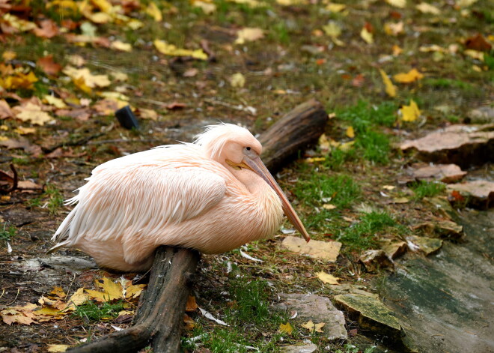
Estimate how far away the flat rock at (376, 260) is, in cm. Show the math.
Edges: (359, 261), (392, 260)
Physical size ≈ 27.2 cm
Apparent size = √((392 - 359)² + (261 - 260)²) = 33 px
Focal length ≈ 1130 px
Distance = focal length · physical size / apparent size = 1130 · 27.2 / 33 = 931.4 cm
